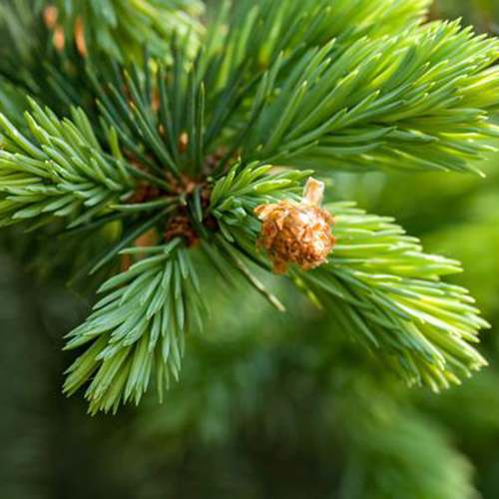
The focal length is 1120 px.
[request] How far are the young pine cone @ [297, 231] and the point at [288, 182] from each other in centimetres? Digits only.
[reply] 0.8
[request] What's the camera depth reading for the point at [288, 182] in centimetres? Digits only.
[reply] 16.2
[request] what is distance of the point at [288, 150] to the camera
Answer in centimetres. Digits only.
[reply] 18.0
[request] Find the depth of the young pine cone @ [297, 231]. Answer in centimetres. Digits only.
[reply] 15.9
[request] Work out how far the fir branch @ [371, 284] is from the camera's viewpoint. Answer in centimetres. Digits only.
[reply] 17.6
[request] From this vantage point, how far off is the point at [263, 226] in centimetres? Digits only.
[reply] 16.1
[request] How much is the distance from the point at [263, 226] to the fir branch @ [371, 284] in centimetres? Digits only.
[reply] 2.4
